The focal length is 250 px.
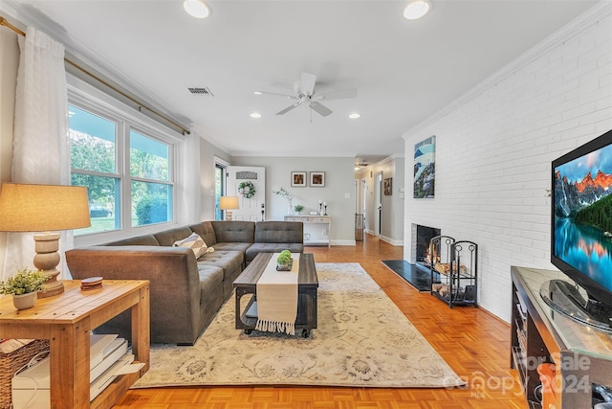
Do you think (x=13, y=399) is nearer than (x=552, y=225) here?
Yes

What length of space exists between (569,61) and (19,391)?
12.8 feet

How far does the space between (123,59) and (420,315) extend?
369 centimetres

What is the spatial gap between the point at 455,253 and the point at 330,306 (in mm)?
1730

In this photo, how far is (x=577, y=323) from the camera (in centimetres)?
95

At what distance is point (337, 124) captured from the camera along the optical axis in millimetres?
3963

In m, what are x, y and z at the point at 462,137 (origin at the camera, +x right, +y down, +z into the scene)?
(1.91, -0.82, 3.00)

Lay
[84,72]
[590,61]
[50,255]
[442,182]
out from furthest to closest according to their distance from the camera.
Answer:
[442,182], [84,72], [590,61], [50,255]

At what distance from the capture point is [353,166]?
6445 millimetres

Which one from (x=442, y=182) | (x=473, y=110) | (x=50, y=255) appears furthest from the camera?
(x=442, y=182)

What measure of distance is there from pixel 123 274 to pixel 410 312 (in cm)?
260

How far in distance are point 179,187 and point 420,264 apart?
13.7 ft

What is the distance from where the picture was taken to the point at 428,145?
3.72 meters

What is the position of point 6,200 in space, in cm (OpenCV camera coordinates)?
(-151, -2, 124)

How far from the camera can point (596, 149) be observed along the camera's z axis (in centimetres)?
105

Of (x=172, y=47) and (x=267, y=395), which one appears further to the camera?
(x=172, y=47)

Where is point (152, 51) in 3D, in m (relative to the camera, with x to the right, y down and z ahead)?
(-1.28, -1.28, 2.05)

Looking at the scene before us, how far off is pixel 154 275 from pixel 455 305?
117 inches

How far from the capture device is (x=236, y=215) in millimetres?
6348

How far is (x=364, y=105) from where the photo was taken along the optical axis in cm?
317

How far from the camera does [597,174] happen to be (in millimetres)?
1042

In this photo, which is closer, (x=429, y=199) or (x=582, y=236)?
(x=582, y=236)

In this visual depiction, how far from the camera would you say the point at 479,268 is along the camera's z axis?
2705 mm
